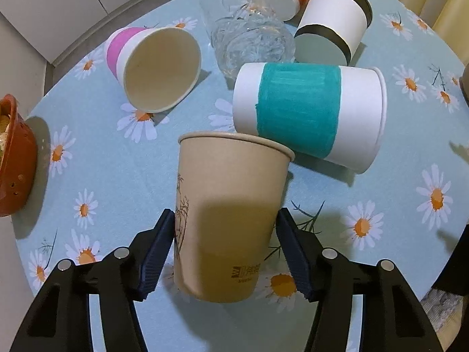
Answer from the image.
(1) If I tell you to grab whichever is farther left in the image, which do you take, the brown paper cup at column 230, row 176 or the teal-banded cup at column 320, row 110?
A: the brown paper cup
B: the teal-banded cup
Solution: A: the brown paper cup
(2) If objects are stored in an array ordered by image column, with index 0 at the left, which gets index 0: the brown paper cup at column 230, row 176 or the teal-banded cup at column 320, row 110?
A: the teal-banded cup
B: the brown paper cup
Solution: B: the brown paper cup
